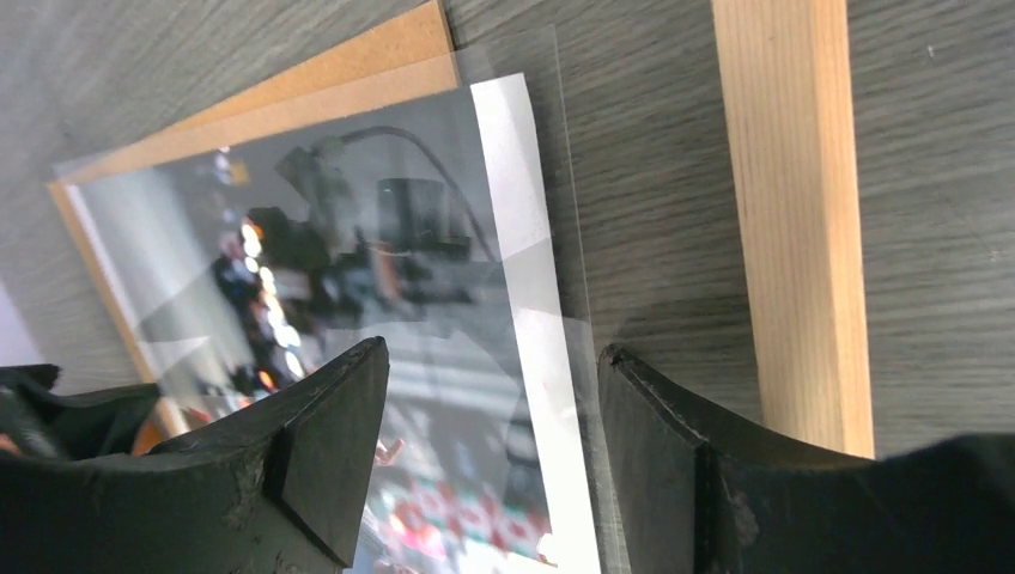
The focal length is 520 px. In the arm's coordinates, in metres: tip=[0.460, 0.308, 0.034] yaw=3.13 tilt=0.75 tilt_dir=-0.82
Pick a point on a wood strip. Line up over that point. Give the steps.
Wood strip: at (780, 36)
Where the gripper would land: (516, 338)
Offset right in the image ≈ 0.061 m
Offset up in the image ≈ 0.081 m
Image right, in the arm's axes = (cos(yaw), sin(yaw)) = (cos(3.13), sin(3.13)) = (-1.000, 0.012)
Image up, in the arm's axes = (-sin(yaw), cos(yaw)) = (-0.012, -1.000)
Move = offset right × image right + offset up × image up = 0.061 × (-1.000, 0.012) + 0.081 × (-0.012, -1.000) = (-0.062, -0.080) m
Goal = tip + move = (0.460, 0.308) + (-0.062, -0.080) = (0.398, 0.228) m
Distance to move = √((-0.062)² + (-0.080)²) = 0.101 m
Lined up before the move (within 0.02 m)? 0.101 ≥ 0.02, so no
